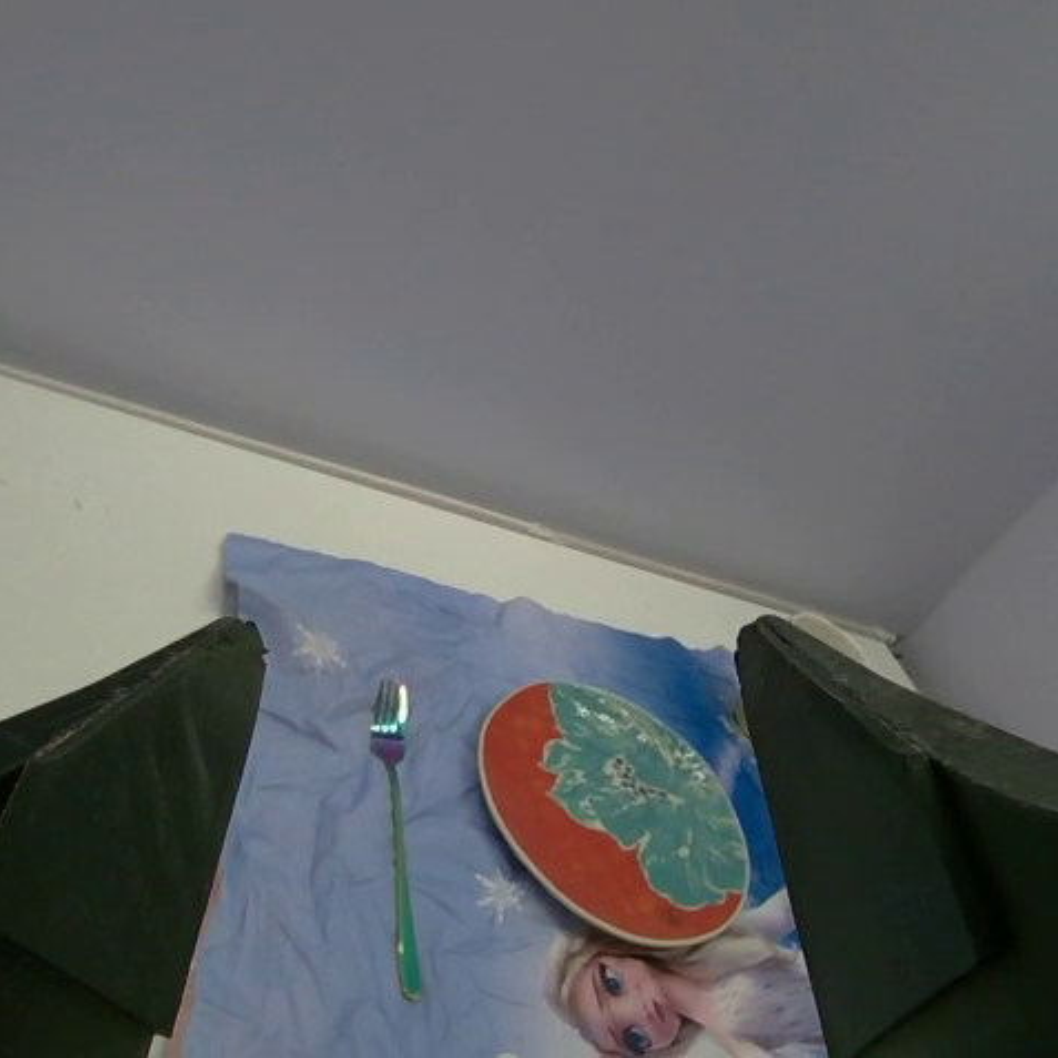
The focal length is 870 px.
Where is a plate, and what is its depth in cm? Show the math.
Location: (604, 801)
Endpoints: (502, 701), (727, 925)
Span in pixels = sqrt((727 - 502)**2 + (925 - 701)**2) = 317 px
True span ~ 21.2 cm
Distance from the camera = focal length * true span / span in pixels = 870 * 21.2 / 317 = 58.2 cm
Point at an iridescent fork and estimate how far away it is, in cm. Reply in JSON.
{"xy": [391, 702], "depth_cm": 59.3}
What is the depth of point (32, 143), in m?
0.62
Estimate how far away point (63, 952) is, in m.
0.09
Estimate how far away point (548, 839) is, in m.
0.56
